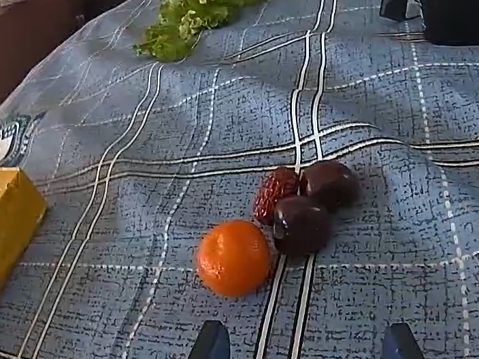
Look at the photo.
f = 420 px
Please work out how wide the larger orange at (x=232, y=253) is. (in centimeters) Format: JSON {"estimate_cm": 3.4}
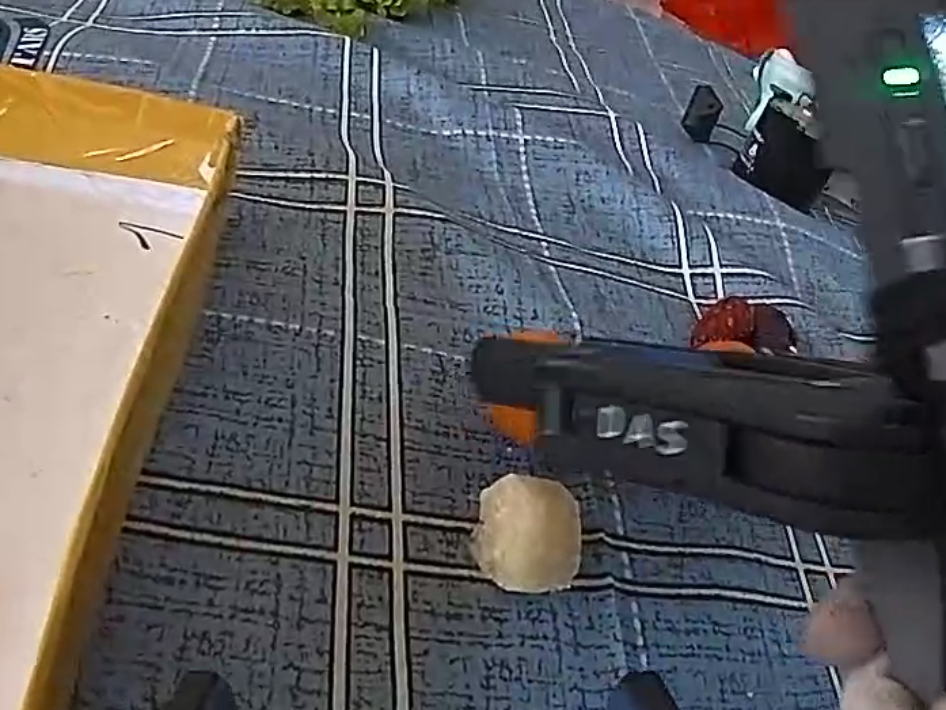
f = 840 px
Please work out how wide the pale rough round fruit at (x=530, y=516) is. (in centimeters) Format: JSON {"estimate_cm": 2.8}
